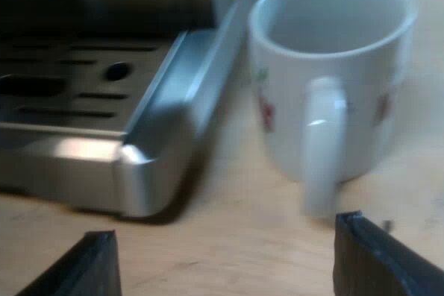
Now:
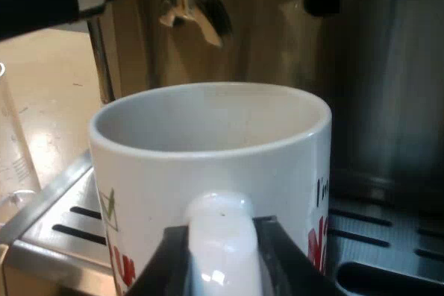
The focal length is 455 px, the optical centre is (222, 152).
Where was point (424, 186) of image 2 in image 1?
[86, 18]
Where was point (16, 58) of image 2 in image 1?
out of view
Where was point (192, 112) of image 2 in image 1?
out of view
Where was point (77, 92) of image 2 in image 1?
out of view
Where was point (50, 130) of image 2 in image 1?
out of view
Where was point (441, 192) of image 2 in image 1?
[97, 20]
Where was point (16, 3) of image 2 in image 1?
out of view
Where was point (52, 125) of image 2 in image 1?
out of view
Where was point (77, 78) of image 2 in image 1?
out of view
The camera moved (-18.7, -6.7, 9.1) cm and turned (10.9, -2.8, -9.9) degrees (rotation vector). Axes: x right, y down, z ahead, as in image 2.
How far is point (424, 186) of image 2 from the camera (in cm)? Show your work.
Same point in image 1: (86, 18)
Lens distortion: small
With the camera's turn undone = (86, 18) rotated by (-10.9, 2.8, 9.9) degrees = (131, 91)
Shift in x = 131 - 424 = -293 px
Pixels from centre = 131 - 222 = -91 px
Depth = (focal length * move right - pixels from centre * move ahead) / shift = (455 * (-18.7) - (-91) * 9.1) / (-293) = (-8508.5 - (-828.1)) / (-293) = -7680.4 / (-293) = 26.2 cm
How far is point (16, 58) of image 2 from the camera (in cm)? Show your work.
Same point in image 1: out of view, so can't triangulate
Depth: about 60.3 cm
